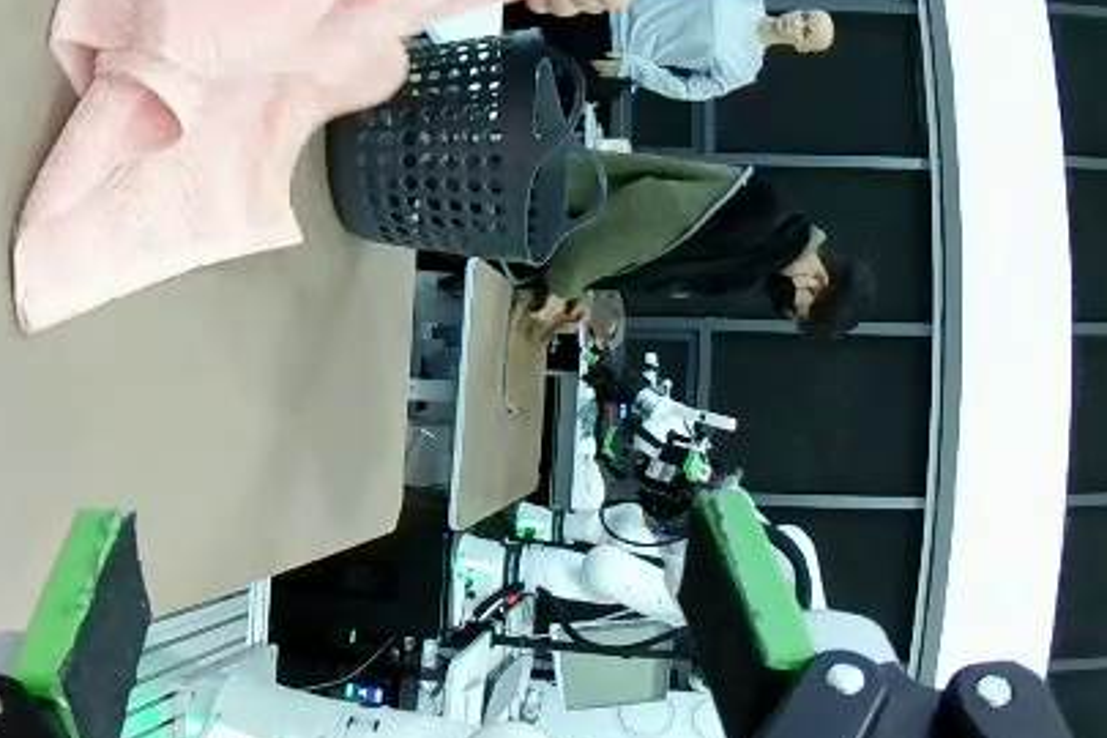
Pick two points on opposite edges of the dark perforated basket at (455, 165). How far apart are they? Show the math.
Physical span ≈ 20.4 cm
Edge pixels: (452, 44), (473, 256)
Apparent span = √((473 − 452)² + (256 − 44)²) = 213 px
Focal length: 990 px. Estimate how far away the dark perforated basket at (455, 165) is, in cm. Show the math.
Distance = focal length × physical span ÷ apparent span = 990 × 20.4 ÷ 213 = 94.8 cm
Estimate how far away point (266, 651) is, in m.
1.136
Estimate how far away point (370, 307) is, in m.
1.078
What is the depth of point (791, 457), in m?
4.638
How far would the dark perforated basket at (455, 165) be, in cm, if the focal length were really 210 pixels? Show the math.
Distance = focal length × physical span ÷ apparent span = 210 × 20.4 ÷ 213 = 20.1 cm
